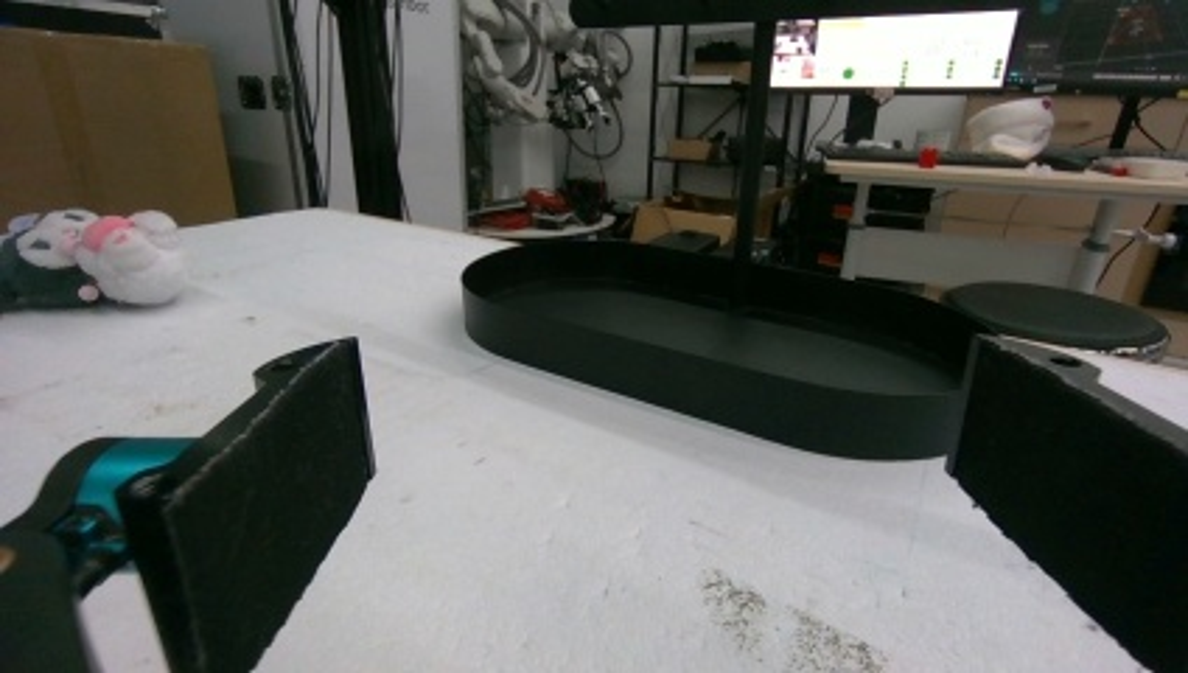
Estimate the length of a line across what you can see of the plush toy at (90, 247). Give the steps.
True span ≈ 6.1 cm
Edges: (89, 210), (93, 305)
Span in the image = √((93 - 89)² + (305 - 210)²) = 95 px
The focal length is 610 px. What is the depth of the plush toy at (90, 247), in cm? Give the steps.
Depth = focal length × true span / span in the image = 610 × 6.1 / 95 = 39.2 cm
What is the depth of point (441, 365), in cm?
31.5
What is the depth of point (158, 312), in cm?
37.8
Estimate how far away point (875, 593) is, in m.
0.177
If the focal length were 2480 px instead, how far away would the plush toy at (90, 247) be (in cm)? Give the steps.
Depth = focal length × true span / span in the image = 2480 × 6.1 / 95 = 159.2 cm
